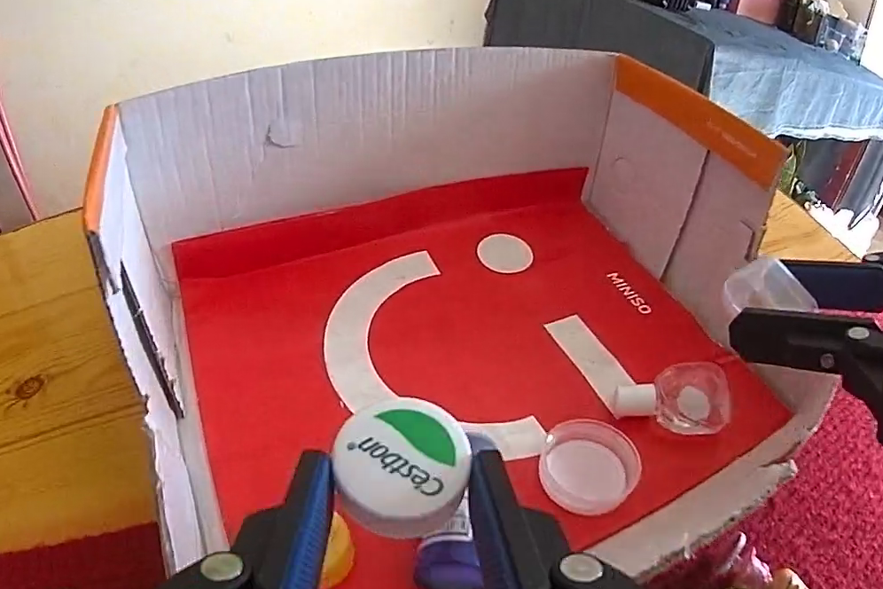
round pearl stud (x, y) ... can't see any round pearl stud
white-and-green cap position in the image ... <401, 468>
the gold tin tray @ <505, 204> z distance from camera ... not found
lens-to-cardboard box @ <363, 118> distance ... 259 millimetres
